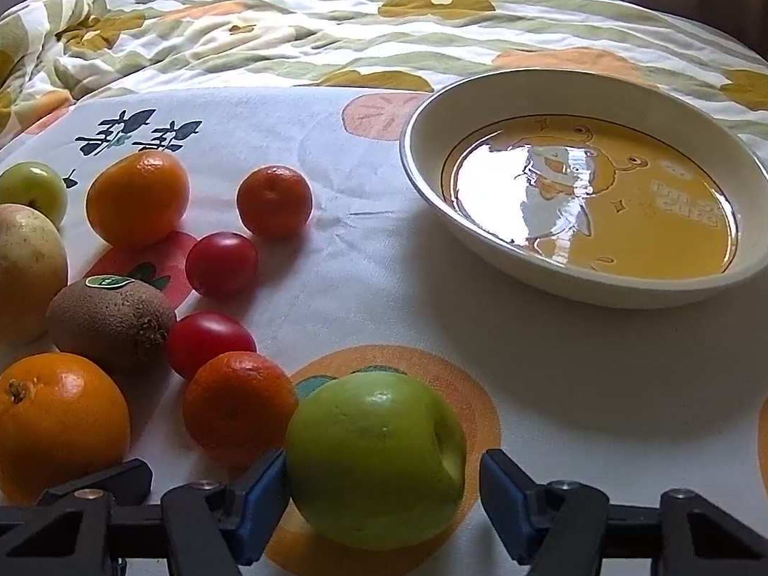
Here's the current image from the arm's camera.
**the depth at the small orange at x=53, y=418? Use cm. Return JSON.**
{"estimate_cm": 14.9}

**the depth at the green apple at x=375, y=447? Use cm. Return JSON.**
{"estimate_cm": 12.0}

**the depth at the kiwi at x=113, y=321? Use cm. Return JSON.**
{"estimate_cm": 18.8}

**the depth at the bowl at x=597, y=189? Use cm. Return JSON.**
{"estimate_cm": 25.7}

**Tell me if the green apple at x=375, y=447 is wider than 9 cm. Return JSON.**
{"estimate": false}

